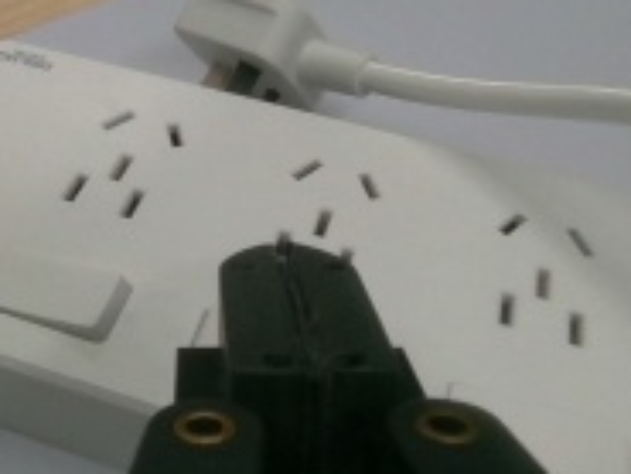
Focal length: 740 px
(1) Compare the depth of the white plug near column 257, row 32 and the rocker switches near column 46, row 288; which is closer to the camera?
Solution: The rocker switches
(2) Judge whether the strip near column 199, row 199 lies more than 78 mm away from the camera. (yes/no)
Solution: Yes
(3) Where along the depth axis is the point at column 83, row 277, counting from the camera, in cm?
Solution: 12.9 cm
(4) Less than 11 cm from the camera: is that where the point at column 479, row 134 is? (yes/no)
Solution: No
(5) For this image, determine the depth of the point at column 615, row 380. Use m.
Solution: 0.137 m
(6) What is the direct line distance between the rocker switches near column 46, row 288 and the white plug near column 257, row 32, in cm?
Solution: 8.7 cm
